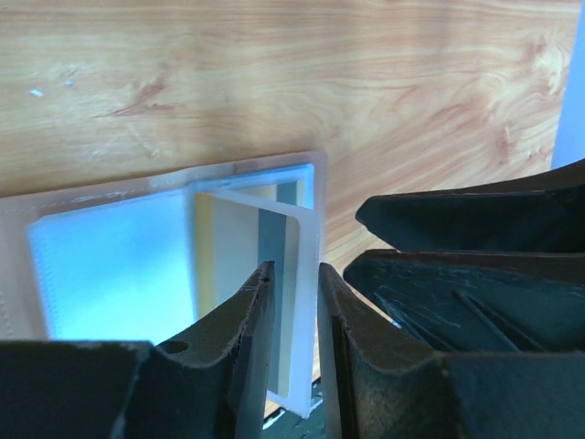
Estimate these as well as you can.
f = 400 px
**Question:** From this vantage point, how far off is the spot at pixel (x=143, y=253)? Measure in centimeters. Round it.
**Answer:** Looks like 17 cm.

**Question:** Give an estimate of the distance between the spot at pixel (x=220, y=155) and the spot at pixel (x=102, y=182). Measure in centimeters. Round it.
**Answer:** Looks like 5 cm.

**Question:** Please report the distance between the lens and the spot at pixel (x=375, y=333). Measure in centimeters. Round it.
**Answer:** Roughly 8 cm.

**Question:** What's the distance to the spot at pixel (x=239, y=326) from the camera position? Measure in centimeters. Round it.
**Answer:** Depth: 9 cm.

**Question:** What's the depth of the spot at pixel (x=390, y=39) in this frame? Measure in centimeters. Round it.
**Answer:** 24 cm or so.

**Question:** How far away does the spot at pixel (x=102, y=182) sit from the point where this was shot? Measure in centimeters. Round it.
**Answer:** The spot at pixel (x=102, y=182) sits about 15 cm away.

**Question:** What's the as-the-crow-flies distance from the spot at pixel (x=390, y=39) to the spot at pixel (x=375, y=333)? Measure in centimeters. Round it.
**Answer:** Straight line: 21 cm.

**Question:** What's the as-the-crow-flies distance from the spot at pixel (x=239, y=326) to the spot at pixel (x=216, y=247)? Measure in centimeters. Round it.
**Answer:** Looks like 9 cm.

